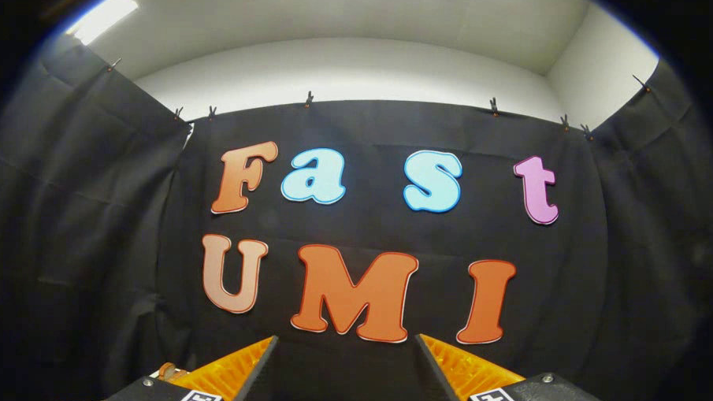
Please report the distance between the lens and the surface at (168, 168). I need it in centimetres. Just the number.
94.4
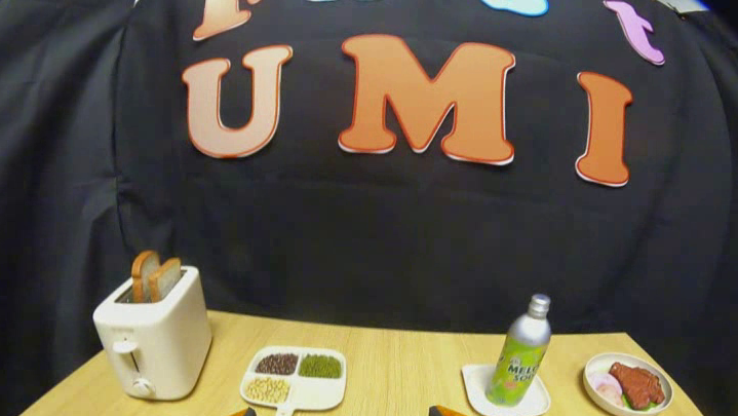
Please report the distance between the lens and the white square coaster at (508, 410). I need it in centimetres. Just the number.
37.6
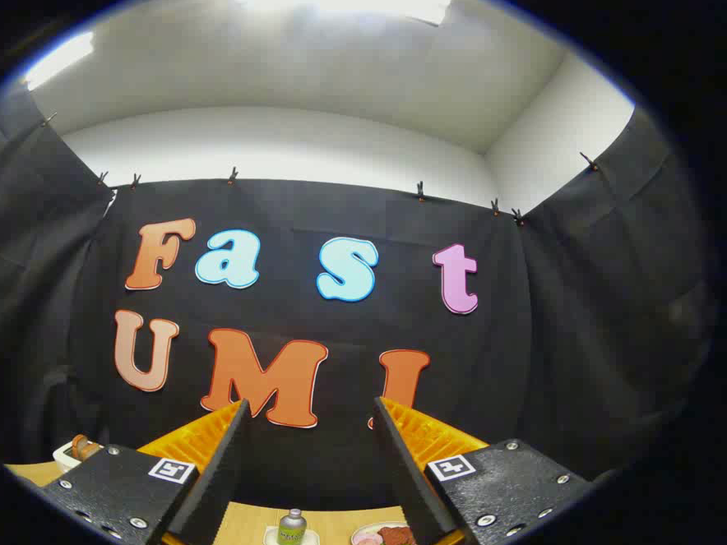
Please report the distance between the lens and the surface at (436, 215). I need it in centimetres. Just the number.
95.4
